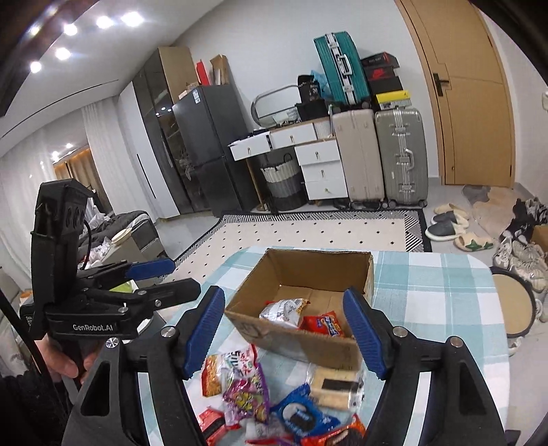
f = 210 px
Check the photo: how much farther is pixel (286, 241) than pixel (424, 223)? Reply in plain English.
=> I'd say 0.37 m.
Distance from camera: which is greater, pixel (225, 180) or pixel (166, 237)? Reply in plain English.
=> Probably pixel (166, 237).
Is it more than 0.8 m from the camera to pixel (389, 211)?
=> Yep.
